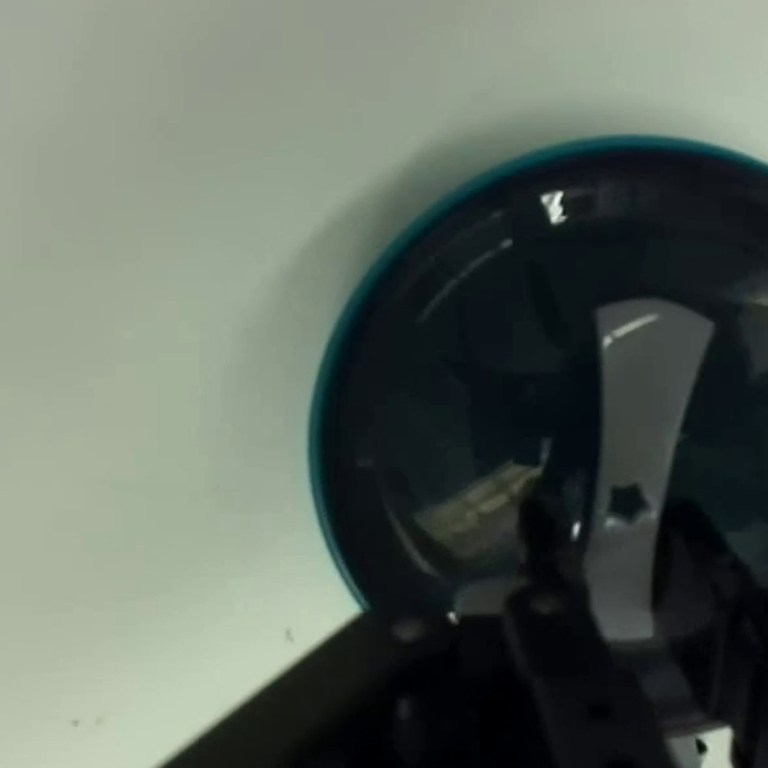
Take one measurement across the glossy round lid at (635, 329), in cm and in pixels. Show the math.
Real size ≈ 8.1 cm
Edge pixels: (629, 587), (640, 138)
Size in pixels = √((640 − 629)² + (587 − 138)²) = 449 px
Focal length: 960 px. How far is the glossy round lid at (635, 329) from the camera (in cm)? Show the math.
Depth = focal length × real size / size in pixels = 960 × 8.1 / 449 = 17.3 cm
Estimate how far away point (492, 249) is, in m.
0.18
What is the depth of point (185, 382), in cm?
20.5
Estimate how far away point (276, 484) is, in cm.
21.2
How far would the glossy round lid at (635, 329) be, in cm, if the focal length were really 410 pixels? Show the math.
Depth = focal length × real size / size in pixels = 410 × 8.1 / 449 = 7.4 cm
